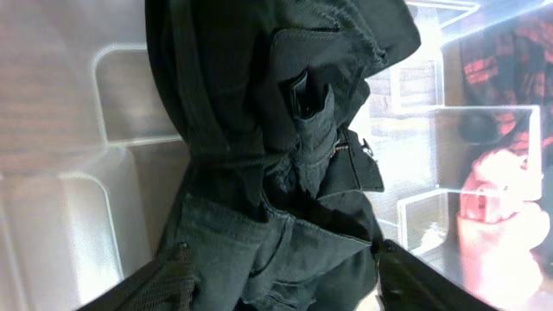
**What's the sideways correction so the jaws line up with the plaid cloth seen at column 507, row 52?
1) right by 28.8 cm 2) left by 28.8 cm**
1) right by 28.8 cm

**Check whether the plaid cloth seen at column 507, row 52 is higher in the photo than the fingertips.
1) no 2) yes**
2) yes

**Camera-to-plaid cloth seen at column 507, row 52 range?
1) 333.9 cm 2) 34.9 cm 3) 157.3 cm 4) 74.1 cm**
2) 34.9 cm

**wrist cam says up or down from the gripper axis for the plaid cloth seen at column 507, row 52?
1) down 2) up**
2) up

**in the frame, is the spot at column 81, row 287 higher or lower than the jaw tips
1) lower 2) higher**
1) lower

